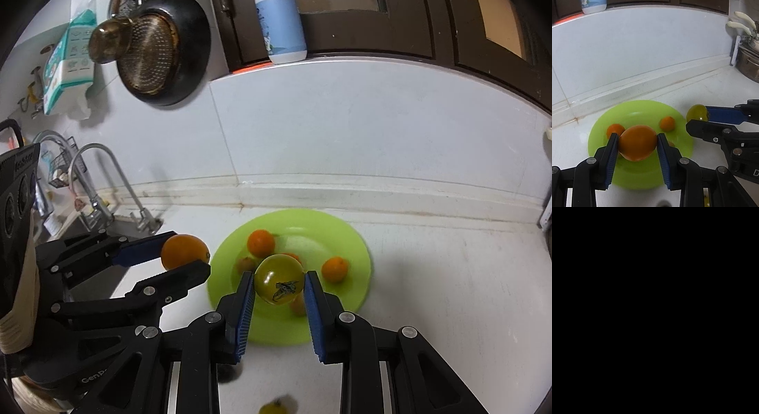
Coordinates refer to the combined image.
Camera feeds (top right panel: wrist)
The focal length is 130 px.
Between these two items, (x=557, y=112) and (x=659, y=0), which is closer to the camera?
(x=557, y=112)

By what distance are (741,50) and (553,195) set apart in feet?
2.30

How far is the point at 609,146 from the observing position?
0.307 ft

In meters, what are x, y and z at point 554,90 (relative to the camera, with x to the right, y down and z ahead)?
(-0.237, -0.032, 0.241)

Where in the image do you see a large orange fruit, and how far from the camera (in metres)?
(638, 143), 0.101 metres

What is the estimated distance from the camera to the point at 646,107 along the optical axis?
0.32m

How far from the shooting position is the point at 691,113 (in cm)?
14.2

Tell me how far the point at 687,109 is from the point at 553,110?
14.00 inches

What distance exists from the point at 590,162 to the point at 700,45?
1.536 feet

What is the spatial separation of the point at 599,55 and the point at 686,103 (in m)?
0.26

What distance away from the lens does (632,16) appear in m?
0.24

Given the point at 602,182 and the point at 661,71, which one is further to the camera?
the point at 661,71

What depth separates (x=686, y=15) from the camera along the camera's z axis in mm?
311

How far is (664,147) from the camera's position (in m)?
0.10

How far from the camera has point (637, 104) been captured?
1.064ft

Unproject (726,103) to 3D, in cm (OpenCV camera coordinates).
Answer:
(22.0, 0.2, 36.1)

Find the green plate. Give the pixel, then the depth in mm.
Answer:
(639, 108), 320 mm

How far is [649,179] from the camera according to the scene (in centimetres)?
19.4

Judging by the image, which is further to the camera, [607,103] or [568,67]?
[607,103]
